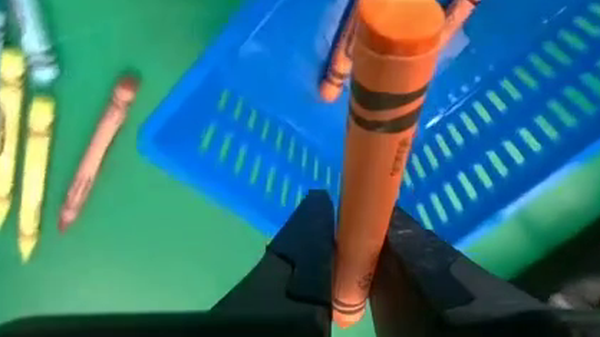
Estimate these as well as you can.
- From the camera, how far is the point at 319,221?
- 0.090 metres, roughly.
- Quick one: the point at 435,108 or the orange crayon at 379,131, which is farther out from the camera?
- the point at 435,108
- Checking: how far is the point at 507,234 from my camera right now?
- Estimated at 0.243 metres.
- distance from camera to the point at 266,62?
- 0.185 metres.
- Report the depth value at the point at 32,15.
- The point at 32,15 sits about 0.172 metres away.
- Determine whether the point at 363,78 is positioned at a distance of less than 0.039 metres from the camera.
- No
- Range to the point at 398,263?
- The point at 398,263 sits about 0.079 metres away.
